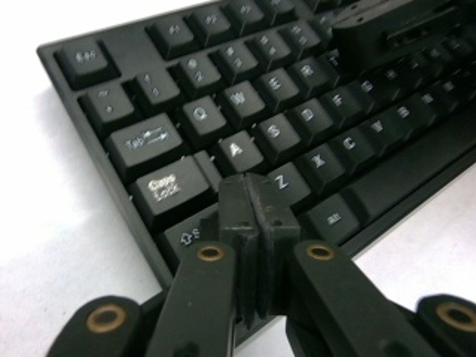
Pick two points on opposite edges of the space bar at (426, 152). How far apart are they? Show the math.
Real size ≈ 1.6 cm
Endpoints: (418, 141), (438, 170)
Apparent size = √((438 − 418)² + (170 − 141)²) = 35 px
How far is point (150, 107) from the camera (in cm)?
12.0
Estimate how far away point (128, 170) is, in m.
0.11
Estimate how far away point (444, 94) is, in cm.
16.0
